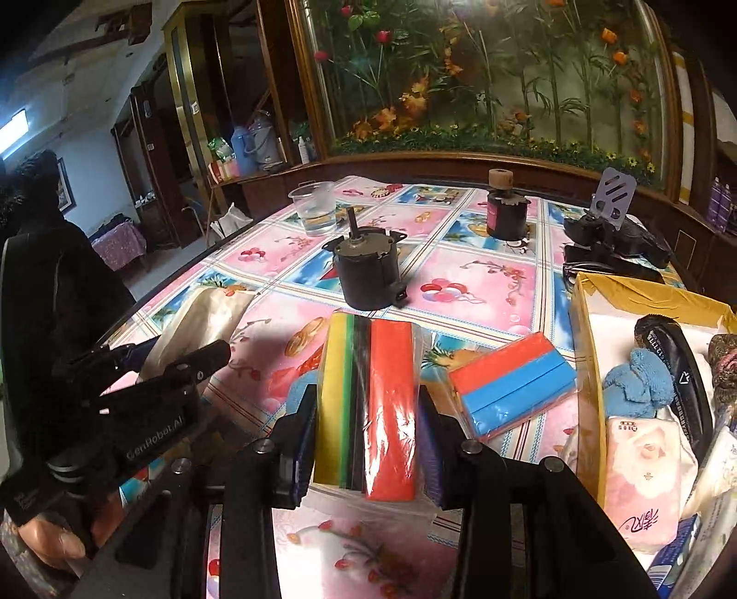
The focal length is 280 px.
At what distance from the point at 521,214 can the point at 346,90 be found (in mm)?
1389

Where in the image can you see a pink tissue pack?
(642, 479)

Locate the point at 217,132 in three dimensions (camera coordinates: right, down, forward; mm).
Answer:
(-1151, -1470, 1655)

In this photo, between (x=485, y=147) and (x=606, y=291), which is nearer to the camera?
(x=606, y=291)

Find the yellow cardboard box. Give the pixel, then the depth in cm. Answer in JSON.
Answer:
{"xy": [585, 368], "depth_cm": 14.5}

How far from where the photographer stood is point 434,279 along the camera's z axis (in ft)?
0.949

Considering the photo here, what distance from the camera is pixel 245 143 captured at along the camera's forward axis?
4.708 feet

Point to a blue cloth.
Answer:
(637, 384)

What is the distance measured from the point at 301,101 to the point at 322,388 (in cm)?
180.9

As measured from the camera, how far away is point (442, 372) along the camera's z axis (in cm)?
19.8

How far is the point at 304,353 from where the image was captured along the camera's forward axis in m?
0.236

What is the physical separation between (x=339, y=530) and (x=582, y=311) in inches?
8.63

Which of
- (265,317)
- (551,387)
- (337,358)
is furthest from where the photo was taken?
(265,317)

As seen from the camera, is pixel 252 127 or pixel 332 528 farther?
pixel 252 127

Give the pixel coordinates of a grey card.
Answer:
(616,190)

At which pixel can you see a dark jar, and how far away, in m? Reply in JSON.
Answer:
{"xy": [506, 212], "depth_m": 0.313}

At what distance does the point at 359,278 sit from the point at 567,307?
20.4 centimetres

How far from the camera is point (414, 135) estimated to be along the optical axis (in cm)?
114.3

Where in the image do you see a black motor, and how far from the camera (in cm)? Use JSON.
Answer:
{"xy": [368, 272], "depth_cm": 23.9}

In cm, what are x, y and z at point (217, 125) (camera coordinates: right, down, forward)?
(-115.6, -152.6, 162.5)

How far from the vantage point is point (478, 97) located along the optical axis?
0.881 meters

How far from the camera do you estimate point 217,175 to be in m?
1.731

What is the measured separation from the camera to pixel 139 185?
9.423 feet
